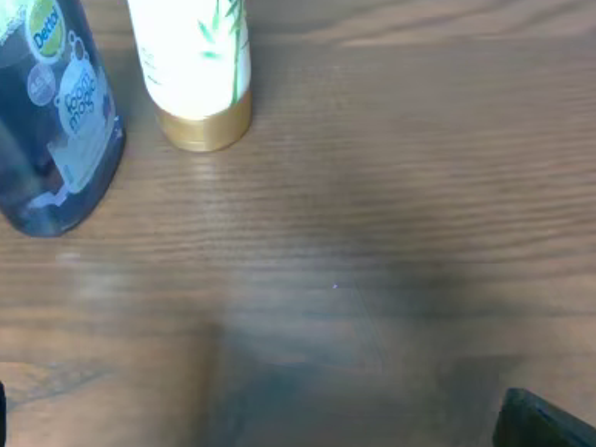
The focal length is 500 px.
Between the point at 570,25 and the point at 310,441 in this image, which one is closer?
the point at 310,441

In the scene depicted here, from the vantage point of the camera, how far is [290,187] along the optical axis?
23.2 cm

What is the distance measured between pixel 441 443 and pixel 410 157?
12.7 centimetres

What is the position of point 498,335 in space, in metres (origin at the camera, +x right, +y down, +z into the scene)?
(0.076, 0.043, 0.198)

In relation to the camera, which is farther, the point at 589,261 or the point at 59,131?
the point at 589,261

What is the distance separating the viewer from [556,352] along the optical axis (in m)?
0.20

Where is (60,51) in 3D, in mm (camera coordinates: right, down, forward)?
(-85, -61, 172)

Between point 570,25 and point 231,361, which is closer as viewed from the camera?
point 231,361

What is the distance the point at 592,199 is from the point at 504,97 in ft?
0.22

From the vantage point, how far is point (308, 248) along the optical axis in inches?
8.44

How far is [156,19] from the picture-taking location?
0.18 metres

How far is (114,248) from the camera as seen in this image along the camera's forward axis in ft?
0.69

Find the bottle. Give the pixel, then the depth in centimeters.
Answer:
(14, 91), 15.9 centimeters

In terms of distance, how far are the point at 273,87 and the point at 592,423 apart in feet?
0.66

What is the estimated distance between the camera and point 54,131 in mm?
181

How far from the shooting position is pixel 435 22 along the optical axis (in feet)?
0.98

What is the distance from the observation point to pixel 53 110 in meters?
0.18

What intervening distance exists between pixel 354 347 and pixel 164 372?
2.88 inches
